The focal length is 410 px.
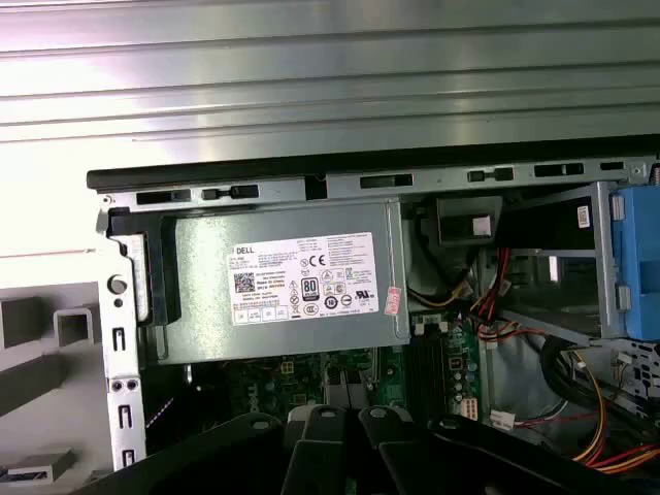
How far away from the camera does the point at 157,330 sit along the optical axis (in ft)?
0.695

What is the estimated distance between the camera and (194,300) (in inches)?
8.42

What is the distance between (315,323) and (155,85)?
28.3 centimetres

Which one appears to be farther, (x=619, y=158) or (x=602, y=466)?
(x=602, y=466)

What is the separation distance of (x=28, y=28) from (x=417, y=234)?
0.394 metres

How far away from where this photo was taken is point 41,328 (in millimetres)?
359

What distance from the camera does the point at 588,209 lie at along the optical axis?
0.764ft

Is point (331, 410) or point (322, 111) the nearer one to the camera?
point (331, 410)

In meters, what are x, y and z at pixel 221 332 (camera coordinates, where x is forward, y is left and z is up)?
(0.215, 0.056, -0.041)

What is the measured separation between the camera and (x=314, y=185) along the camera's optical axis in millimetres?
209

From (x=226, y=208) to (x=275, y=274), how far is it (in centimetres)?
4.3

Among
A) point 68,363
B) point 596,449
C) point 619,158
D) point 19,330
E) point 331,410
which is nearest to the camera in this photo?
point 331,410

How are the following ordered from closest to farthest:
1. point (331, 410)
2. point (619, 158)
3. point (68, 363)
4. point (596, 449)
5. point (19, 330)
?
point (331, 410), point (619, 158), point (596, 449), point (19, 330), point (68, 363)

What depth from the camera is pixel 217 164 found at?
20.4 centimetres

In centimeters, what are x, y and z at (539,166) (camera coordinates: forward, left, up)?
(21.3, -11.1, 4.7)

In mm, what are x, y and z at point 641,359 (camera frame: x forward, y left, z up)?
(367, -285, -94)

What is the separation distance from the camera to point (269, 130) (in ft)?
1.211

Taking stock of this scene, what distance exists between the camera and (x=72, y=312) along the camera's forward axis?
1.062ft

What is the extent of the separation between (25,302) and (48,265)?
0.124 ft

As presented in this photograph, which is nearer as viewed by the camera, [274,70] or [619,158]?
[619,158]

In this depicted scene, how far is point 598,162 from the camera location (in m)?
0.214

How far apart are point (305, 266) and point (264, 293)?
2.6 centimetres

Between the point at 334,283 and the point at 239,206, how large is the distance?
2.49 inches
